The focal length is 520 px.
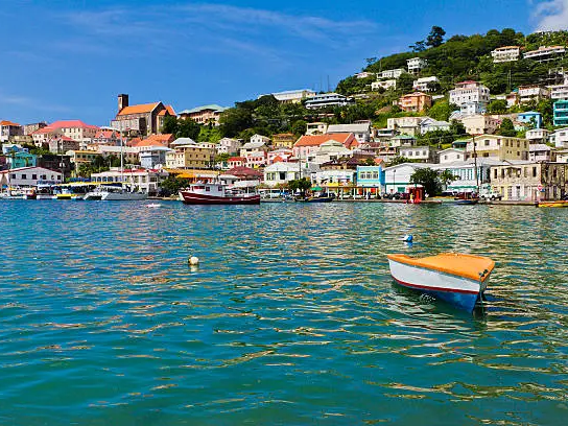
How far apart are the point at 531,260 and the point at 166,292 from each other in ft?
43.4

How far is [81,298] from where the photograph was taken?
43.1 feet

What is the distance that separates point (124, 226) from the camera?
1516 inches

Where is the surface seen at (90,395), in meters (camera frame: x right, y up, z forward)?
(-2.58, -2.43, 7.06)

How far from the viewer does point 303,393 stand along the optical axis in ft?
23.2

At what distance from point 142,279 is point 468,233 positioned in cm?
2030

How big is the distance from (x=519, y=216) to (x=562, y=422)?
4192 centimetres

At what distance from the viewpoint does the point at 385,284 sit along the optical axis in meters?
14.6

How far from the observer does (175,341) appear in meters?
9.37

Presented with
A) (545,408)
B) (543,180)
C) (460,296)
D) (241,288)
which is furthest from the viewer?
(543,180)

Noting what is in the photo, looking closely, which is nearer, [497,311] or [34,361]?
[34,361]

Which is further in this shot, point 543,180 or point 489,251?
point 543,180

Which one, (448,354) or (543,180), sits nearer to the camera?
(448,354)

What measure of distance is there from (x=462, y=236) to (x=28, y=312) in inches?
877

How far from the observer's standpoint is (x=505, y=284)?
14.5m

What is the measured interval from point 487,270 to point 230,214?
145 ft

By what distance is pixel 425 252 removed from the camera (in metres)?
21.7

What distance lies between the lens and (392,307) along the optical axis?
1197 cm

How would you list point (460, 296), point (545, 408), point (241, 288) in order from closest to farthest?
point (545, 408) < point (460, 296) < point (241, 288)

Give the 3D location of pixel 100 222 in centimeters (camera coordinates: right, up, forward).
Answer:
(-1442, -79, 4173)

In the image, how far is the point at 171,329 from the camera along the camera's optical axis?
10.2 meters

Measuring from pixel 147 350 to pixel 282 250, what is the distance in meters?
14.3

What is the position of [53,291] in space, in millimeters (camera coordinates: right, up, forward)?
(-6050, -2074, 13967)
